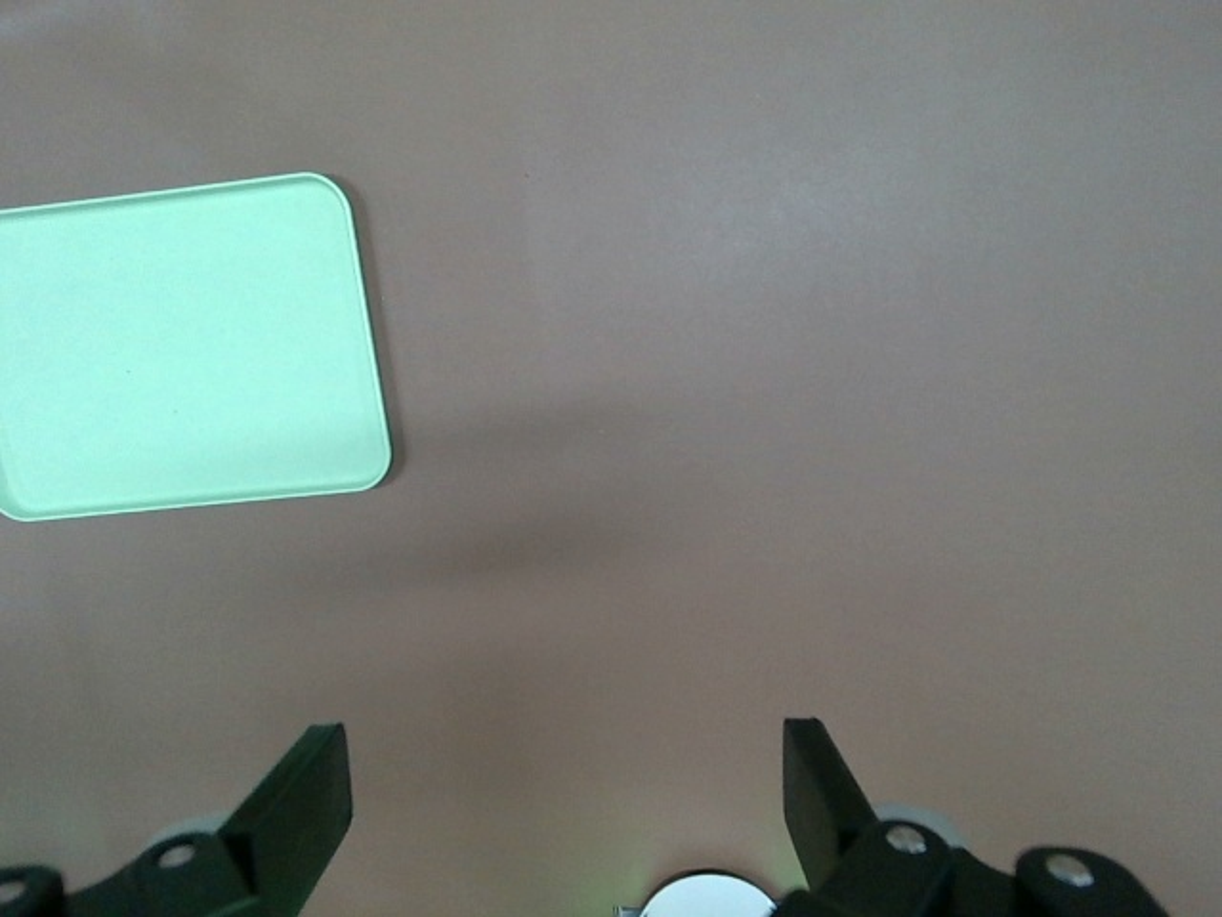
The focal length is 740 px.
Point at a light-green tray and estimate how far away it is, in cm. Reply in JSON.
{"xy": [188, 363], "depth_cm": 63.5}
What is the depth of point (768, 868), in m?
0.715
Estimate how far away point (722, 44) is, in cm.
56.2
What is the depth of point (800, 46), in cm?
55.9
